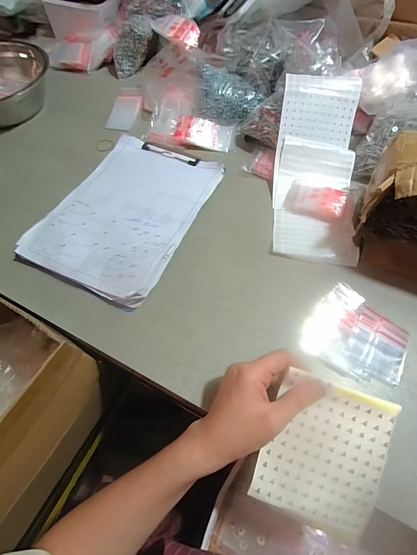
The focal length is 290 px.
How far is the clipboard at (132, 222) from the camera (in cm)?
46.2
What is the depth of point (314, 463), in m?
0.29
